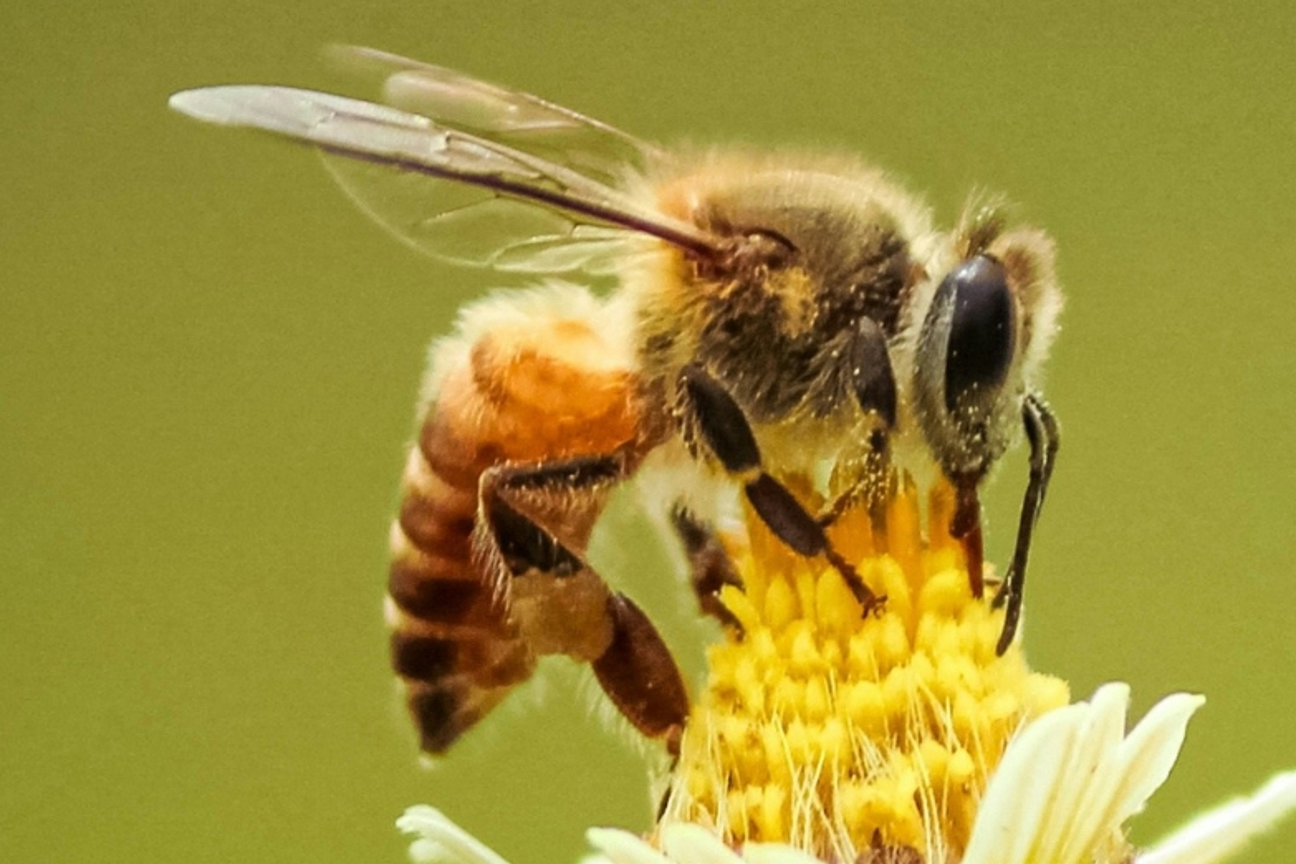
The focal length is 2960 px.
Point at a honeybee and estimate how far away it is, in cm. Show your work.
Position in the image: (659, 363)
Edges: (171, 106), (1050, 414)
Apparent size = sqrt((1050 - 171)^2 + (414 - 106)^2) = 931 px
Actual size ≈ 1.1 cm
Depth = focal length * actual size / apparent size = 2960 * 1.1 / 931 = 3.5 cm
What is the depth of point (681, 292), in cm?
3.7
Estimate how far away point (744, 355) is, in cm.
3.6
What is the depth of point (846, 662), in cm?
3.2
